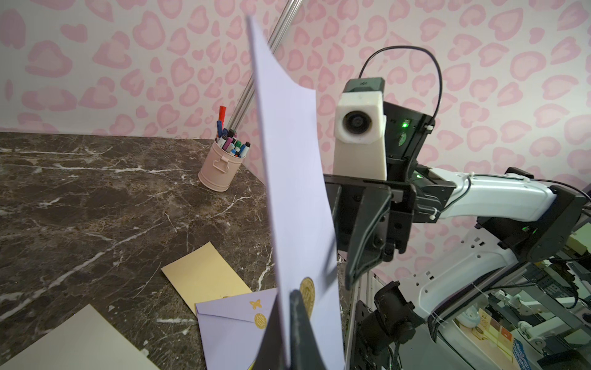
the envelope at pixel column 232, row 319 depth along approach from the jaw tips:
5.9 inches
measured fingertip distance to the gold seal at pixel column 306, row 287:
0.4 inches
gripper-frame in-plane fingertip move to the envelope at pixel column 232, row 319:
left by 3.6 inches, then down by 10.0 inches
